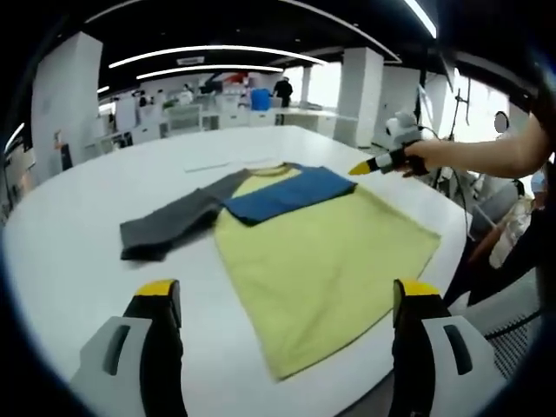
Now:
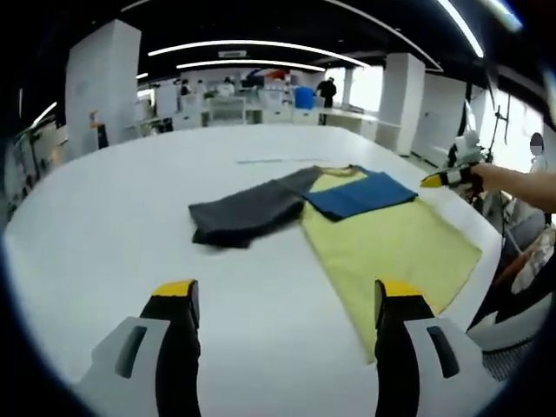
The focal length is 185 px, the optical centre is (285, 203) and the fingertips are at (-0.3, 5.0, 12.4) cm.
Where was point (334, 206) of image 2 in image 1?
[251, 210]
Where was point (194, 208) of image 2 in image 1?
[124, 226]
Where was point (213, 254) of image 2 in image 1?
[135, 269]
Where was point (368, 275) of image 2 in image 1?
[285, 281]
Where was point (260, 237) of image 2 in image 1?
[175, 249]
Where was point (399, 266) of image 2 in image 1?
[328, 264]
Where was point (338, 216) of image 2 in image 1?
[253, 220]
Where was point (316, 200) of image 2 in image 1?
[234, 205]
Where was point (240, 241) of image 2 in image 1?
[155, 254]
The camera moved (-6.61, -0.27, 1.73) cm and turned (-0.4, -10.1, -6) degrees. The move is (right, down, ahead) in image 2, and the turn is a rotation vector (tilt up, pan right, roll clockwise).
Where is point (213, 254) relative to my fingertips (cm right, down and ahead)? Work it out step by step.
Same point in image 1: (135, 269)
Lens distortion: too large to triangulate
Depth ≈ 22.5 cm
Right of the camera ≈ -9.6 cm
Down from the camera ≈ 6.8 cm
From the fingertips = (right, down, depth) − fingertips = (-9.6, 6.8, 22.5) − (-0.3, 5.0, 12.4) = (-9.3, 1.8, 10.1) cm
If I closed now, would that point be between the fingertips? no
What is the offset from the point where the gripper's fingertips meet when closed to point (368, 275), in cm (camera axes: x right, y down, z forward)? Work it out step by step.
Same point in image 1: (285, 281)
Lens distortion: too large to triangulate
Depth ≈ 21.1 cm
Right of the camera ≈ 10.8 cm
Down from the camera ≈ 9.4 cm
From the fingertips = (right, down, depth) − fingertips = (10.8, 9.4, 21.1) − (-0.3, 5.0, 12.4) = (11.1, 4.4, 8.7) cm
If I closed now, would that point be between the fingertips? no
